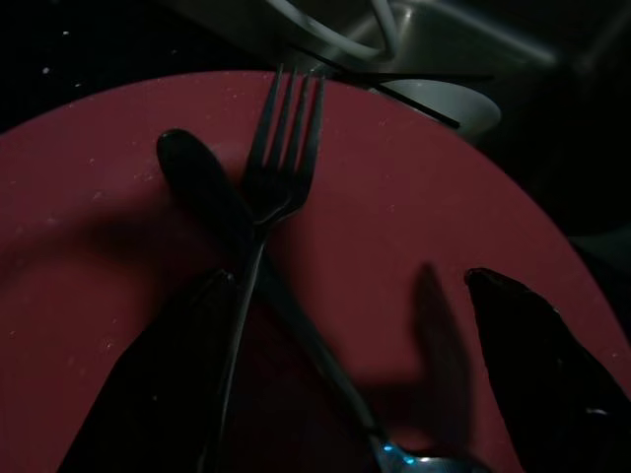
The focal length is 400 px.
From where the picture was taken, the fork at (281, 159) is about 14.2 cm away.
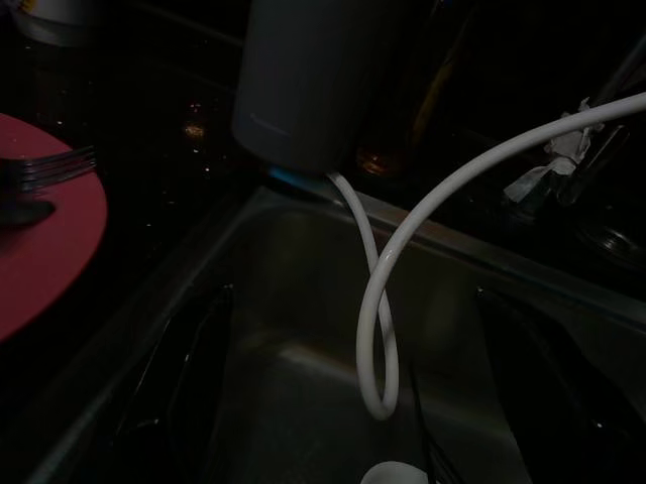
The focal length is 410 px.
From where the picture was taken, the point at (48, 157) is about 22.6 cm away.
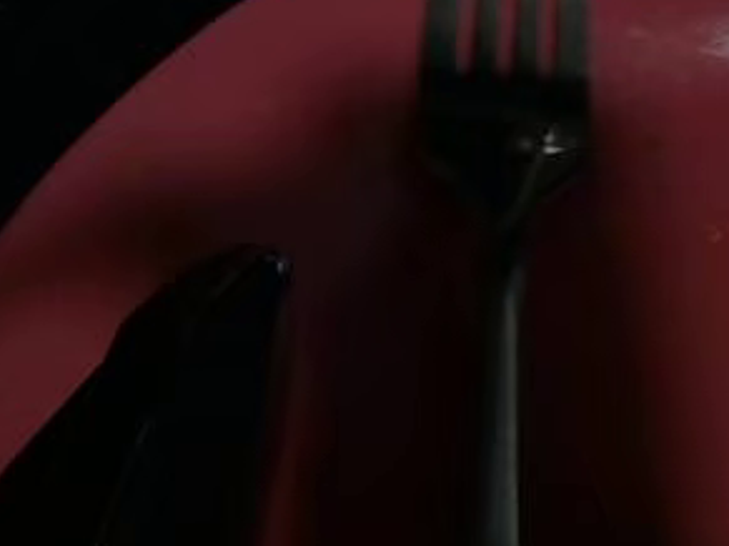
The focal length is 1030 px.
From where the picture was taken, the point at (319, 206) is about 12.9 cm away.
